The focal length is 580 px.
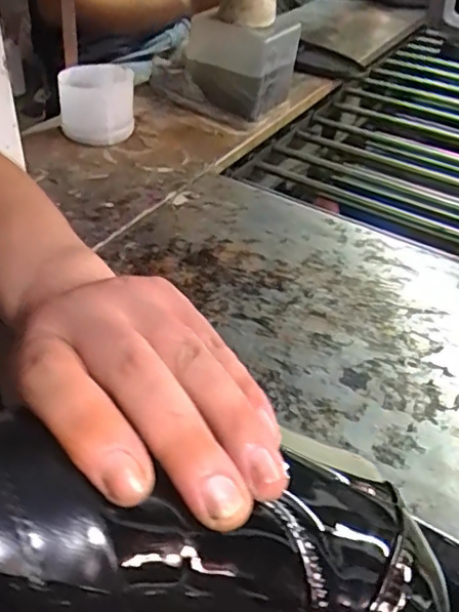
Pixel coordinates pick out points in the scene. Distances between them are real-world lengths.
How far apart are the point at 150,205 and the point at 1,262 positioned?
0.34 meters

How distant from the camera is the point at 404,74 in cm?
116.3

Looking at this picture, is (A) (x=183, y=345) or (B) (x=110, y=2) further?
(B) (x=110, y=2)

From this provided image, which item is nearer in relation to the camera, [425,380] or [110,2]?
[425,380]

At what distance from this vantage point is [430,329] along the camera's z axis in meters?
0.50

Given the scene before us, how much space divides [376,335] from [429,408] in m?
0.08

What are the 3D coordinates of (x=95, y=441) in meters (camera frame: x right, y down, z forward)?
(-0.036, 0.037, 0.154)

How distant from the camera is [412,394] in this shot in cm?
44.4

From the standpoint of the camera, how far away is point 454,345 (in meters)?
0.49

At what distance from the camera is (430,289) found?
545 mm

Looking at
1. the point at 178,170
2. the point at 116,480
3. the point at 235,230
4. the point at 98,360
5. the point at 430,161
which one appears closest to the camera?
the point at 116,480

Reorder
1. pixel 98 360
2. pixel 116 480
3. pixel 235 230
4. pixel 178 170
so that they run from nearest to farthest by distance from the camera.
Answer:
1. pixel 116 480
2. pixel 98 360
3. pixel 235 230
4. pixel 178 170

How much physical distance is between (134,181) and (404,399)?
38.7 centimetres

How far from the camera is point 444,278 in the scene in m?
0.56

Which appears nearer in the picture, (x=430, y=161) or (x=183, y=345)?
(x=183, y=345)

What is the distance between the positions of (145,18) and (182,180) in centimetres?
66.6

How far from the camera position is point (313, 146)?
0.91 meters

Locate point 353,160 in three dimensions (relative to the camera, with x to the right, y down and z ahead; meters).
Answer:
(0.185, -0.218, 0.899)

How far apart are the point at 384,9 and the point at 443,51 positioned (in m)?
0.36

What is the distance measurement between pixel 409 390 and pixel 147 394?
32.0 centimetres

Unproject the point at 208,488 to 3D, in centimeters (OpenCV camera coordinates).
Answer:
(-0.6, 5.3, 16.8)

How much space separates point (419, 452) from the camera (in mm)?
404

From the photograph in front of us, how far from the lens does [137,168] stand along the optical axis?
66.8 cm
